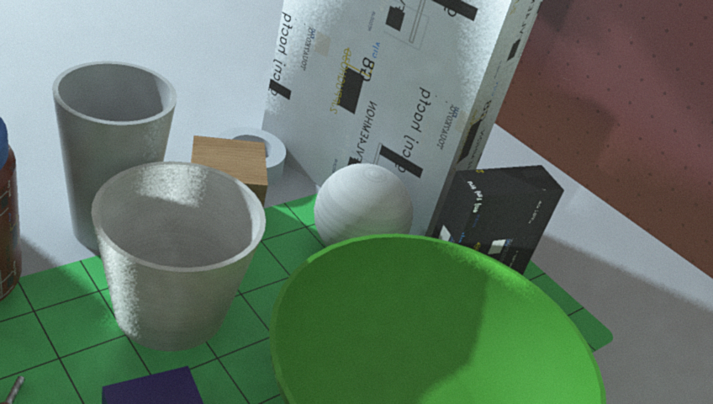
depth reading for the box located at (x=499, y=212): 0.474 m
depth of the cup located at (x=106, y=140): 0.414 m
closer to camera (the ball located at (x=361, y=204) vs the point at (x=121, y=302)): the point at (x=121, y=302)
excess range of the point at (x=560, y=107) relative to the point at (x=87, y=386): 0.364 m
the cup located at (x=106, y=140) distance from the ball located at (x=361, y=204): 0.157 m
